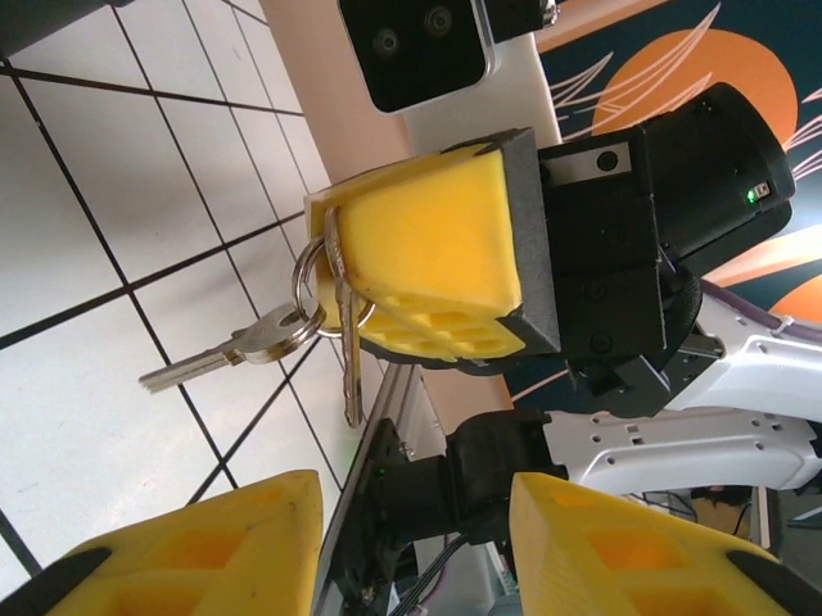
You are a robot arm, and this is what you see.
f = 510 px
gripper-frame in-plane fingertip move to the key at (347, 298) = Left by 1.3 cm / up by 3.3 cm
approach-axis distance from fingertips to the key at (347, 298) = 1.6 cm
